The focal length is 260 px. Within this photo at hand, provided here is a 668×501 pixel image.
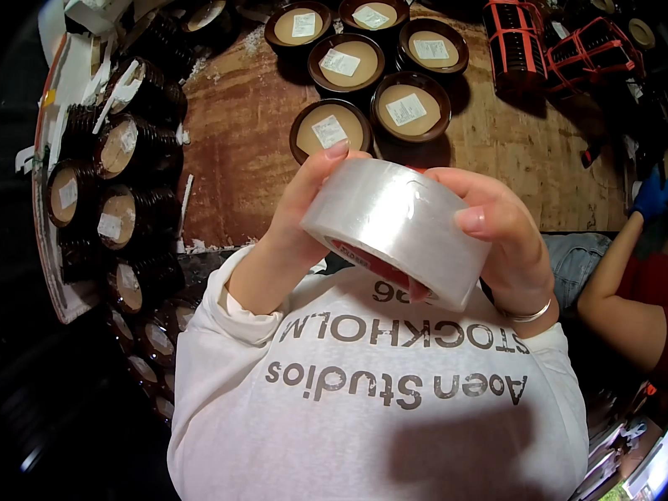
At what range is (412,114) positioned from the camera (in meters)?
0.429

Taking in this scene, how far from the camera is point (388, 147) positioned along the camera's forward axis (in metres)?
0.535

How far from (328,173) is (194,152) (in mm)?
612

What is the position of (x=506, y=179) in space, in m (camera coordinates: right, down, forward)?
(0.425, -0.178, 0.511)

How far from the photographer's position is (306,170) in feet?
0.503

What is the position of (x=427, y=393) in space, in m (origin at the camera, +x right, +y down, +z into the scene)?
(0.064, 0.101, 0.152)

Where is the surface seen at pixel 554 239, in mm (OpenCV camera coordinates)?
(547, -28, 464)

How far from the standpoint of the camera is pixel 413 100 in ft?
1.377

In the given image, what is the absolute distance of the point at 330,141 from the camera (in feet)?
1.491

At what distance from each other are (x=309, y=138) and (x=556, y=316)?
493mm

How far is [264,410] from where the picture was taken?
15.4 cm

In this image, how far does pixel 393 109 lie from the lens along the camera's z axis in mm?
429

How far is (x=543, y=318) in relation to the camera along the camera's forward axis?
0.216 meters

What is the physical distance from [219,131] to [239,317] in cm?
53.9

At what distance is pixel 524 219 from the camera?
9.1 cm
